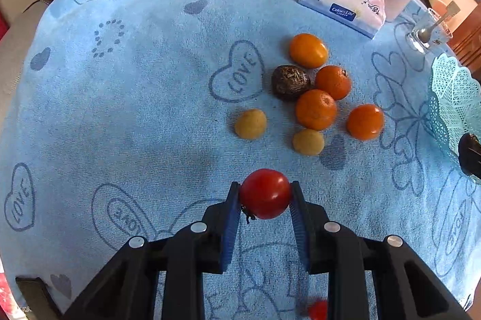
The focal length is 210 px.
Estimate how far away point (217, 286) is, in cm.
14.1
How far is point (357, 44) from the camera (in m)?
0.256
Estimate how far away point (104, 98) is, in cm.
17.4
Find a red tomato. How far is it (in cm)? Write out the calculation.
Location: (265, 194)
Edge pixels: (248, 175), (284, 211)
Apparent size = √((284 − 248)² + (211 − 175)²) = 51 px
Physical size ≈ 2.8 cm
Distance from the camera = focal length × physical size / apparent size = 210 × 2.8 / 51 = 11.5 cm
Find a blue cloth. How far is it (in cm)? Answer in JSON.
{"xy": [130, 114], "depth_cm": 17.7}
